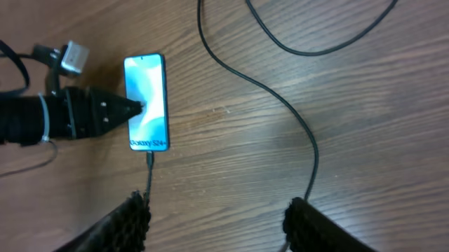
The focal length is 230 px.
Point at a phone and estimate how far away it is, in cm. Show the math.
Pixel: (145, 85)
Opposite edges: (143, 55), (150, 150)
Apparent size = sqrt((150 - 143)**2 + (150 - 55)**2) = 95 px
Real size ~ 15.5 cm
Depth = focal length * real size / apparent size = 230 * 15.5 / 95 = 37.5 cm
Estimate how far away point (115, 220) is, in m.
0.069
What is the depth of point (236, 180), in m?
0.347
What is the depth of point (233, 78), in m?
0.335
